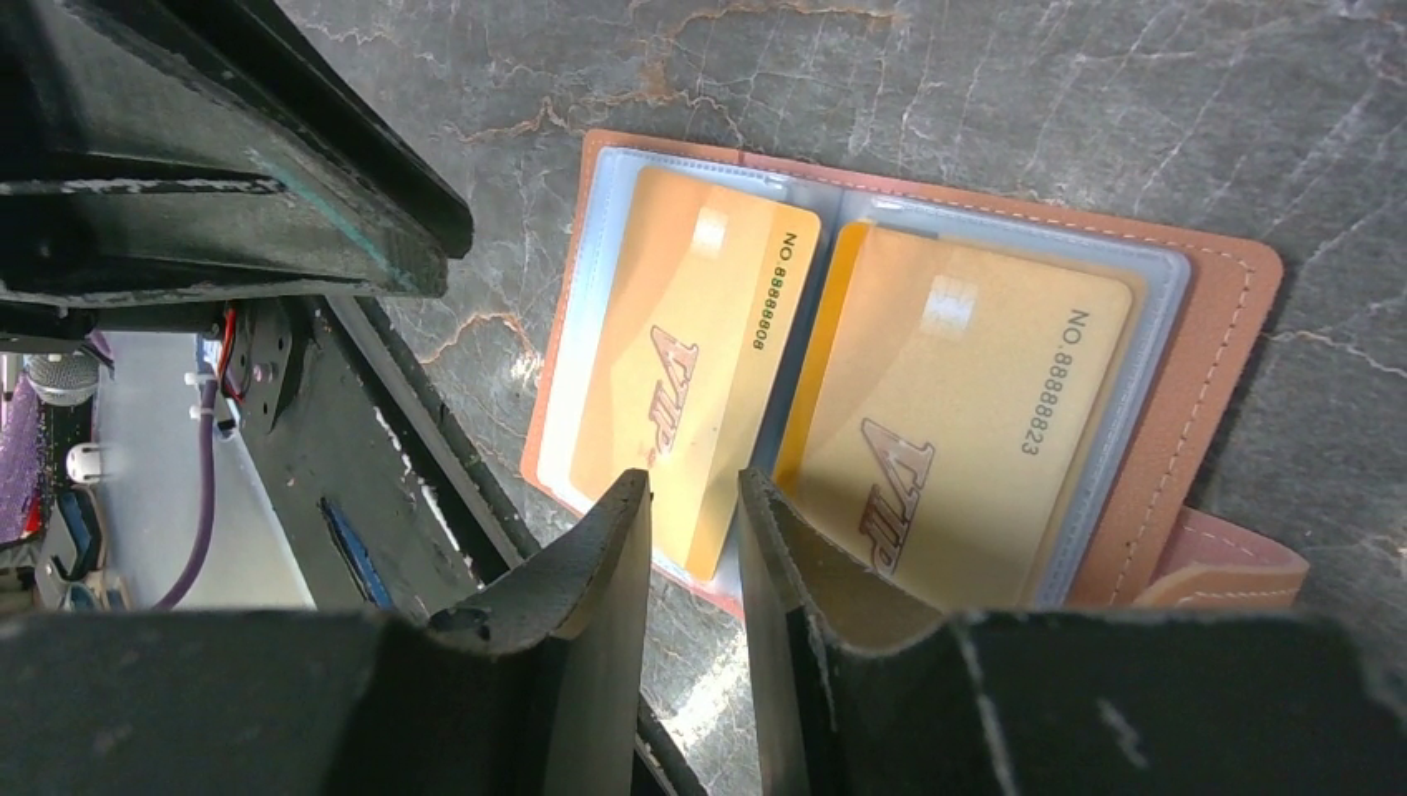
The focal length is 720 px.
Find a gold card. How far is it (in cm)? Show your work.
Position in the image: (964, 339)
Edge pixels: (800, 381), (1074, 456)
Span in the image = √((1074 − 800)² + (456 − 381)²) = 284 px
Actual span ≈ 5.2 cm
Distance = focal length × actual span / span in the image = 720 × 5.2 / 284 = 13.2 cm
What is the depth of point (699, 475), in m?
0.164
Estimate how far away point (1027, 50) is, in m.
0.125
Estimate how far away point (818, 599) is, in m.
0.079
